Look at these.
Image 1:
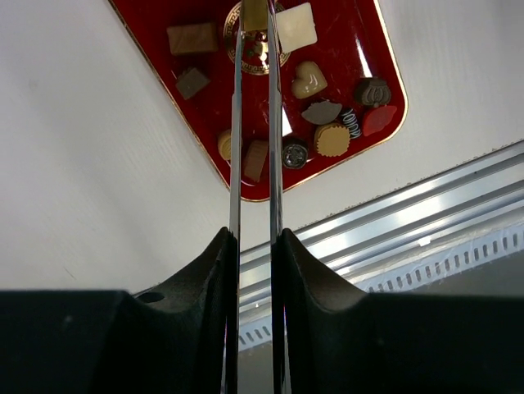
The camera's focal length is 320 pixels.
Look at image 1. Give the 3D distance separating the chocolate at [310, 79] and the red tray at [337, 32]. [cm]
4.1cm
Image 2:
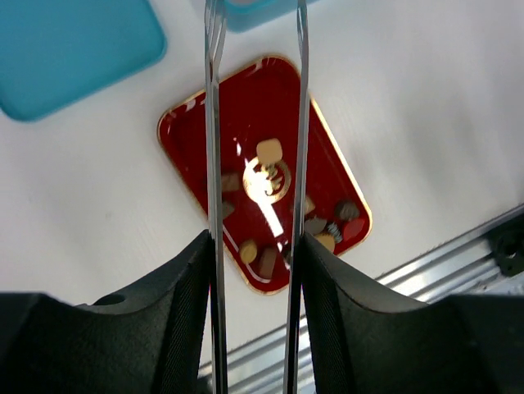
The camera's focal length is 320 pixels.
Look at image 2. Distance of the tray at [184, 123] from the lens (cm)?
35.6cm
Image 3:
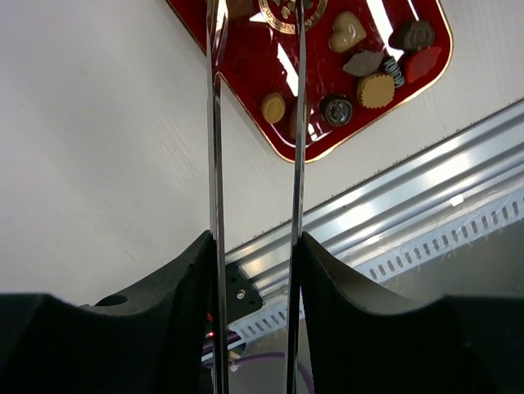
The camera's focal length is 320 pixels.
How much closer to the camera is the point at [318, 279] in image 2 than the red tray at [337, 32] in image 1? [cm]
15.5cm
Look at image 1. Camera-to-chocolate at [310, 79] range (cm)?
25.5cm
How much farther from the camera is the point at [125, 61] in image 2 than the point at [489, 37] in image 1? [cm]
7.9cm
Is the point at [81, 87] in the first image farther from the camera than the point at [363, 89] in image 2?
nope
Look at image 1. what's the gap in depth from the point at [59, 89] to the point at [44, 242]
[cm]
6.0cm
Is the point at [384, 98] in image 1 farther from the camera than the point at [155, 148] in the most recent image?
nope
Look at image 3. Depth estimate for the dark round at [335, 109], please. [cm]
27.5cm
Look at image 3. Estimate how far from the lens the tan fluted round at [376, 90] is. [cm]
26.4cm
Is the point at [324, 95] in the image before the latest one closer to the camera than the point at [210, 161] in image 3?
nope
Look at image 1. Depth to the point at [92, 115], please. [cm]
26.8cm
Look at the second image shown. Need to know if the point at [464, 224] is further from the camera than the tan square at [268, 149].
yep
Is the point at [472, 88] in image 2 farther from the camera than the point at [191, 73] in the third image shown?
yep
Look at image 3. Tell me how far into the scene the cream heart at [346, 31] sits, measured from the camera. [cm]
25.1cm
